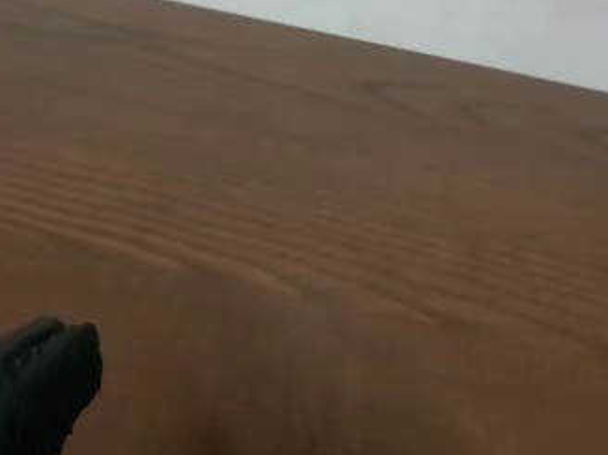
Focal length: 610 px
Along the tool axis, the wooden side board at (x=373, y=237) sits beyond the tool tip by twenty-five centimetres.
